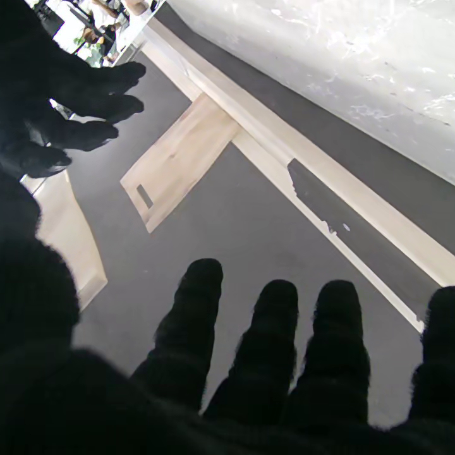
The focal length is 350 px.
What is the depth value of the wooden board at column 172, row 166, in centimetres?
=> 73.7 centimetres
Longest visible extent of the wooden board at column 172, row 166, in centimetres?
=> 27.5 centimetres
